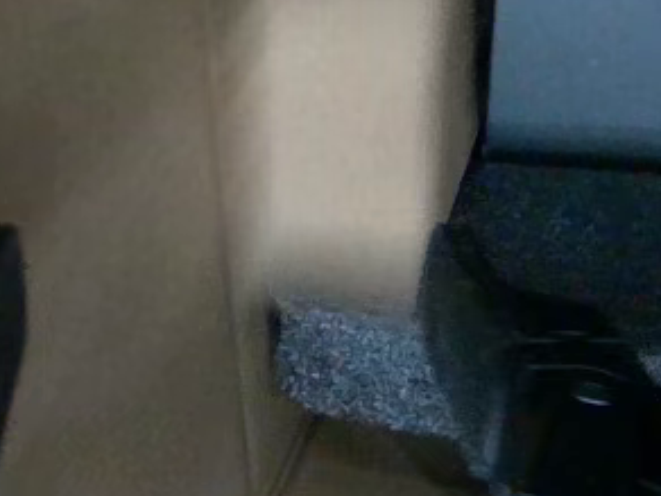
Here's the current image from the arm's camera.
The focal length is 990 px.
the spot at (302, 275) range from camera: 296 millimeters
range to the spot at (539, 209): 326 millimeters
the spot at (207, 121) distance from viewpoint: 235 millimeters
